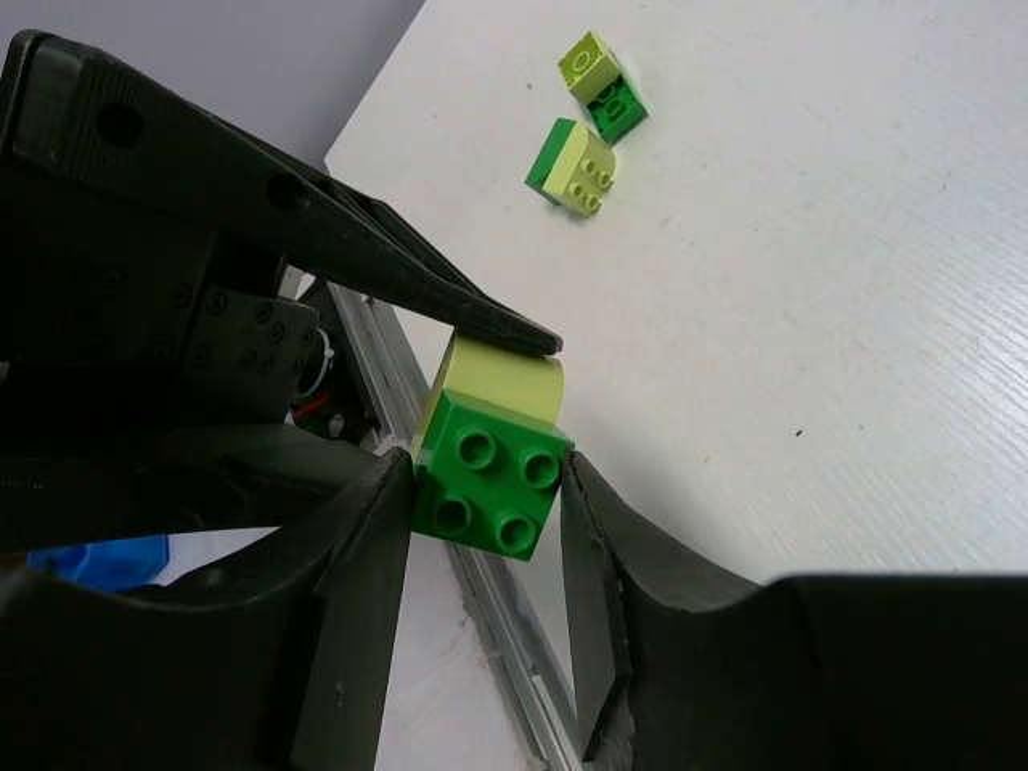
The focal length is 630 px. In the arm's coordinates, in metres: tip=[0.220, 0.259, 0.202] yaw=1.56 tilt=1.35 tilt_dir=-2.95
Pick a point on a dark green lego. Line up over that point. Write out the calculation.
Dark green lego: at (487, 473)
Where the gripper would land: (487, 464)
Gap right in the picture ≈ 0.003 m
Gap up in the picture ≈ -0.003 m
Picture right, in the arm's axes = (cos(yaw), sin(yaw)) = (cos(1.56), sin(1.56)) = (0.011, 1.000)
Picture up, in the arm's axes = (-sin(yaw), cos(yaw)) = (-1.000, 0.011)
Move = gap right × picture right + gap up × picture up = 0.003 × (0.011, 1.000) + (-0.003) × (-1.000, 0.011) = (0.003, 0.003) m
New position = tip + move = (0.220, 0.259) + (0.003, 0.003) = (0.223, 0.262) m
Distance to move = √(0.003² + 0.003²) = 0.004 m
Lined up before the move (within 0.02 m)? 0.004 < 0.02, so yes
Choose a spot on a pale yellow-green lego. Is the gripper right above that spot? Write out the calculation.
Pale yellow-green lego: at (580, 177)
Where the gripper would land: (487, 464)
Gap right in the picture ≈ -0.076 m (measured in the arm's xy plane; from this camera angle, the point appears right of the landing spot)
Gap up in the picture ≈ 0.234 m
Picture right, in the arm's axes = (cos(yaw), sin(yaw)) = (cos(1.56), sin(1.56)) = (0.011, 1.000)
Picture up, in the arm's axes = (-sin(yaw), cos(yaw)) = (-1.000, 0.011)
Move = gap right × picture right + gap up × picture up = -0.076 × (0.011, 1.000) + 0.234 × (-1.000, 0.011) = (-0.235, -0.073) m
New position = tip + move = (0.220, 0.259) + (-0.235, -0.073) = (-0.015, 0.186) m
Distance to move = √((-0.235)² + (-0.073)²) = 0.246 m
Lined up (within 0.02 m)? 0.246 ≥ 0.02, so no
